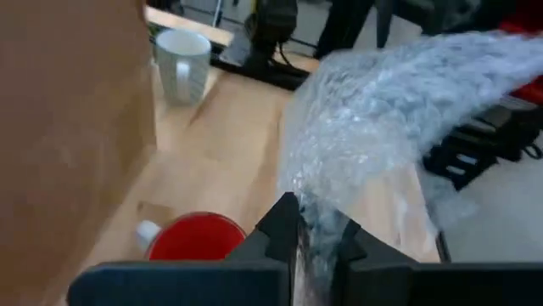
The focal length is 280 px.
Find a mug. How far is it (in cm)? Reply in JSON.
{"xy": [183, 47], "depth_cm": 45.3}
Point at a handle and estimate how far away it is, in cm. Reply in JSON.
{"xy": [181, 67], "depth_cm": 42.0}
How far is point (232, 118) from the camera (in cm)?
49.8
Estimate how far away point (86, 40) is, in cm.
21.1
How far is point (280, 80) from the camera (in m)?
0.59
